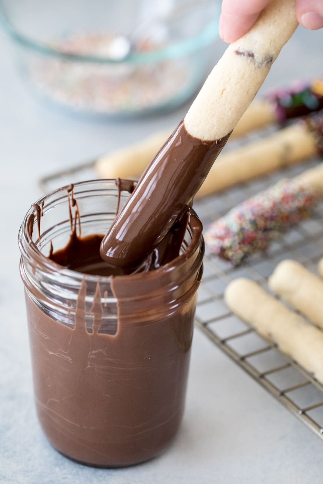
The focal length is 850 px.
the glass jar at (110, 348) measured width (centimeters) = 6.4
the jar rim at (70, 273) size along longest axis (centimeters) = 6.9
the glass jar at (110, 348) len (centimeters) = 11.2
the jar rim at (70, 273) camera range (centimeters) = 31.3
